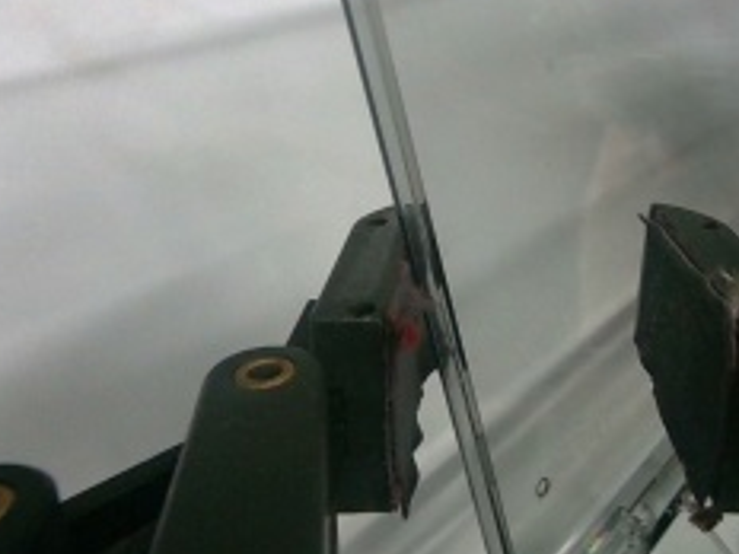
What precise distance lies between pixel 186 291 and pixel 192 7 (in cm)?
8.9

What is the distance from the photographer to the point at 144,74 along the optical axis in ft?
0.608

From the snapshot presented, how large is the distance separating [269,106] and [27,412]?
3.79 inches

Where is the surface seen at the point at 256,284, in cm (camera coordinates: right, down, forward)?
(-2.6, 0.2, 16.9)

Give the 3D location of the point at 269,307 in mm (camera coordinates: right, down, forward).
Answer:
(-23, 7, 168)

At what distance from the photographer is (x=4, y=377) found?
14.4cm

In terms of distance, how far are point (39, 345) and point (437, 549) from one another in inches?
3.64

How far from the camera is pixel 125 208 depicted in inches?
6.57

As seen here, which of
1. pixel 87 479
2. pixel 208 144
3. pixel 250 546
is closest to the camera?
pixel 250 546

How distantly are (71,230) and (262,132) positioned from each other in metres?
0.054

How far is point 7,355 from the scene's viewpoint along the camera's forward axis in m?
0.146

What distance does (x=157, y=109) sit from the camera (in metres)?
0.182

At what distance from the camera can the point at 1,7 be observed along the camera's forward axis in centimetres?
18.0

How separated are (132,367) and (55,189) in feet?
0.148

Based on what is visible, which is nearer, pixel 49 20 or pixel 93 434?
pixel 93 434

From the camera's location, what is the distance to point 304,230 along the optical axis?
18.0 centimetres

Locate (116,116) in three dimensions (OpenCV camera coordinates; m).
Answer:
(-0.061, -0.040, 0.177)

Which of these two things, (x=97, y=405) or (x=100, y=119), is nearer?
(x=97, y=405)

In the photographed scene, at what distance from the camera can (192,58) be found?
0.632ft

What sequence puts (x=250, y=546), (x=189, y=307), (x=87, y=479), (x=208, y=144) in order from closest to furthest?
(x=250, y=546), (x=87, y=479), (x=189, y=307), (x=208, y=144)

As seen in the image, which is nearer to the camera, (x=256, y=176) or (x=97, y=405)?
(x=97, y=405)

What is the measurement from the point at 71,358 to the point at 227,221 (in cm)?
4.6

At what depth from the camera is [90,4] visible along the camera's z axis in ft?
0.622
